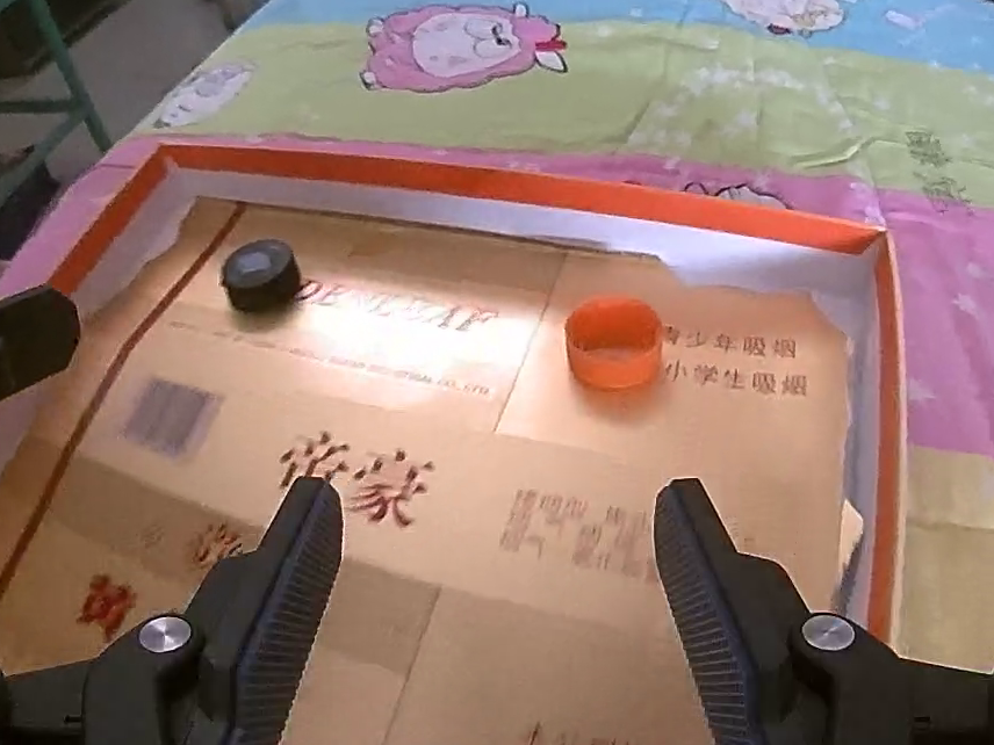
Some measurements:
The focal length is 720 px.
> If the black round cap at x=263, y=274 and the orange cap at x=613, y=346 traded places, would the orange cap at x=613, y=346 end up to the right or left of the black round cap at x=263, y=274?
1. right 2. left
2
> After spinning the image a full circle, would the black round cap at x=263, y=274 lie right or left of centre?
1. left 2. right
1
